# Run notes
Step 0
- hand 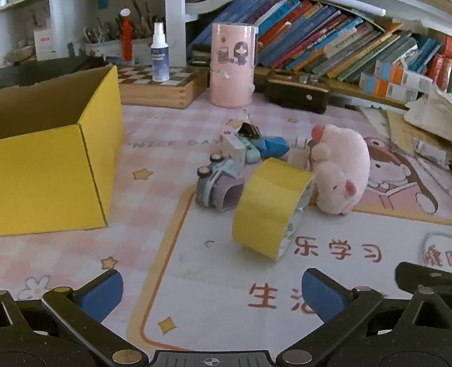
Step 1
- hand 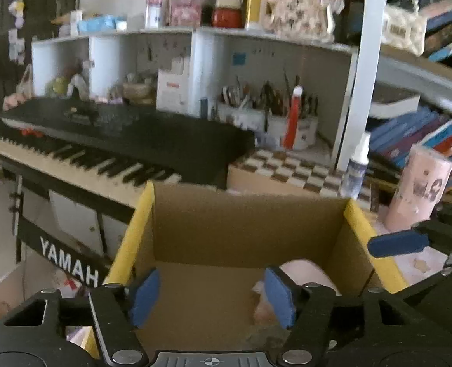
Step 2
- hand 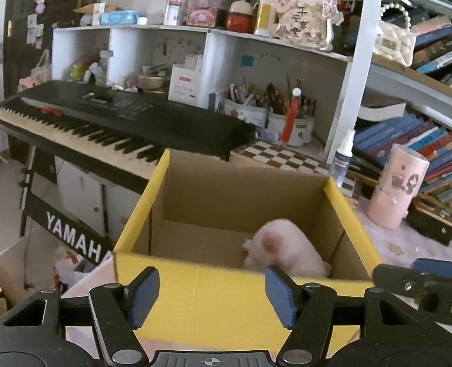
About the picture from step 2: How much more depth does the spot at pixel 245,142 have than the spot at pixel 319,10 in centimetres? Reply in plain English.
Around 15.9 cm deeper.
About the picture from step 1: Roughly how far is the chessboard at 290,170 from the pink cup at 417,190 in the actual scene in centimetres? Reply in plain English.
~24.7 cm
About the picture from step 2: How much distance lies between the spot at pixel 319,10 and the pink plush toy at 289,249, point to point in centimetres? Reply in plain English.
My estimate is 52.7 cm.
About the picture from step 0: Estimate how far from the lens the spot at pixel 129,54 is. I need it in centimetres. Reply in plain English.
65.1 cm from the camera.
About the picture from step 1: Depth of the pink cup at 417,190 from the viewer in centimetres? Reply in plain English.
The camera is 42.3 cm from the pink cup at 417,190.
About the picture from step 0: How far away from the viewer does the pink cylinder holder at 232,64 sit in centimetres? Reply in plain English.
49.7 cm.
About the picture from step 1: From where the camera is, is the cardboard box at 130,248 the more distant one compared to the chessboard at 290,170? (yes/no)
no
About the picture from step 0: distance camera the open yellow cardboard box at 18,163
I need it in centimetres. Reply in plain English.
Somewhere near 20.9 cm.
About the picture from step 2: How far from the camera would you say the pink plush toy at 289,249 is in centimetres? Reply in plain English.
31.5 cm or so.
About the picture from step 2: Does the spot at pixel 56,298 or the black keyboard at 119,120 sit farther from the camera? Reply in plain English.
I think the black keyboard at 119,120.
